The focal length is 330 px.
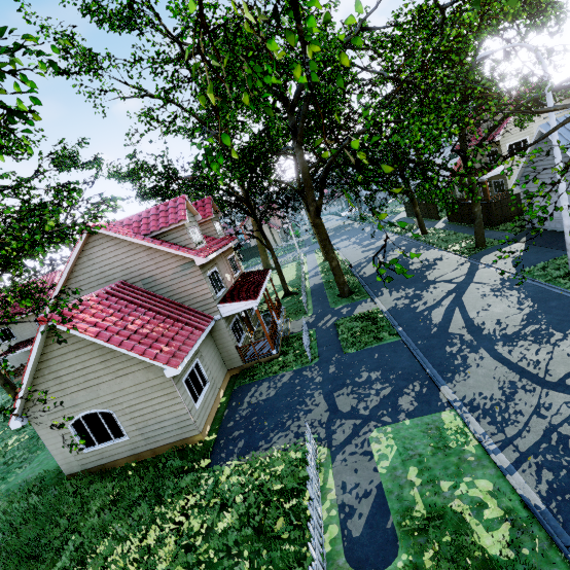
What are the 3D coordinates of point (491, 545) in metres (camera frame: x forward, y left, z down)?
(6.19, -4.06, 5.13)

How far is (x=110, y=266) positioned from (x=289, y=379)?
10276 millimetres

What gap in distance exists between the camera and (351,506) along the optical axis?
8012mm

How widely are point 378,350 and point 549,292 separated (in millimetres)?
7962

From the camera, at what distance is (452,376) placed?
37.3 feet

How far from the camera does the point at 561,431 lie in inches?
310

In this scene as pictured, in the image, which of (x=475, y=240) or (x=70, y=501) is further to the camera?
(x=475, y=240)

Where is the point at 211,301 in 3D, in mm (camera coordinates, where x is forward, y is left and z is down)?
(16686, 3681, 885)

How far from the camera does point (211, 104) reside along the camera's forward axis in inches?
1342

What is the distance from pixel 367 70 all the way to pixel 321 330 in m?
15.5

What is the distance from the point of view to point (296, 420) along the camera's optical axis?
1196 centimetres

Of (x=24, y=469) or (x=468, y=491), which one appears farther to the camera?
(x=24, y=469)

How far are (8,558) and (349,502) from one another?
34.3 feet

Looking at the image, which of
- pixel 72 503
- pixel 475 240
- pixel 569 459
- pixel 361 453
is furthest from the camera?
pixel 475 240

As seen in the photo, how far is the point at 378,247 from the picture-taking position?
1395 inches

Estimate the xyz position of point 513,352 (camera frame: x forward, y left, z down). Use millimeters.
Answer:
(11301, -8100, 2399)

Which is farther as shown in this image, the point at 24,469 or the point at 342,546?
the point at 24,469

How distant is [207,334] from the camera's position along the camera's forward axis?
16.6m

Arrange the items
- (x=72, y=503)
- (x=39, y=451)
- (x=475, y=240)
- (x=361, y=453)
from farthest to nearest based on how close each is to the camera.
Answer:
(x=475, y=240), (x=39, y=451), (x=72, y=503), (x=361, y=453)

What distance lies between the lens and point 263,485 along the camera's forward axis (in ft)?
30.6

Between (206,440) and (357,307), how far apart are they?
39.8 ft

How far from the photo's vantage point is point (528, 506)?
21.6 feet

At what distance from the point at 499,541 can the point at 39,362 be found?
14.7m
